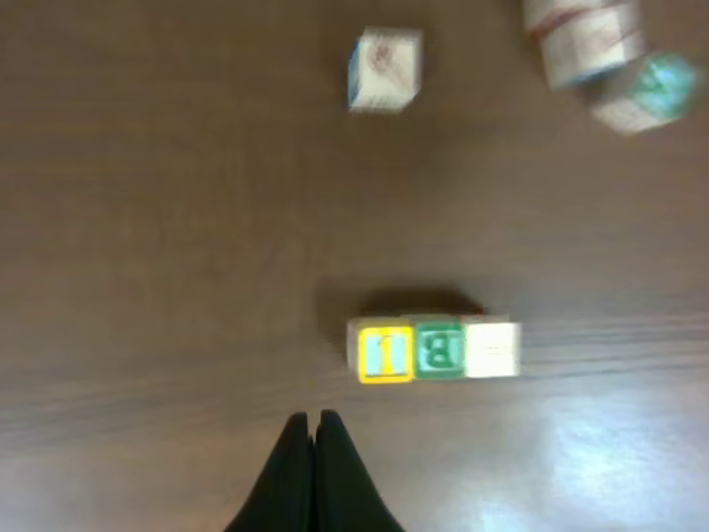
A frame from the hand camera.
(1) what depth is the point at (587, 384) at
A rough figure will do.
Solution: Maybe 13 inches.
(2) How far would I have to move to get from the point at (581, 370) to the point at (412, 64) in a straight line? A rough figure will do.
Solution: That's roughly 9 inches.
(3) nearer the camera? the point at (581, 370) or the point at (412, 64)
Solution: The point at (412, 64).
